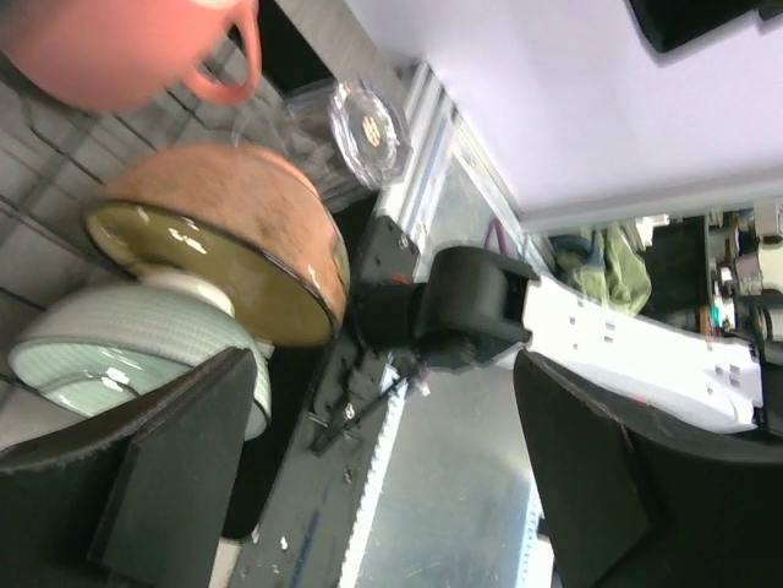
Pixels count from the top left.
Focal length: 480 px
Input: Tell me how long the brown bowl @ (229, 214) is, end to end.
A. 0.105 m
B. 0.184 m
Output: A.
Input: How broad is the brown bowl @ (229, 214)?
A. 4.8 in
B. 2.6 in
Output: B.
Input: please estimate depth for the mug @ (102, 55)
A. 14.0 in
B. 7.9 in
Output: B.
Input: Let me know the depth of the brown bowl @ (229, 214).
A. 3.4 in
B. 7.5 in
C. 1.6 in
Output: B.
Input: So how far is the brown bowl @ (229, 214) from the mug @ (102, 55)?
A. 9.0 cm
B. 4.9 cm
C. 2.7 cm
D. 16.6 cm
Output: A.
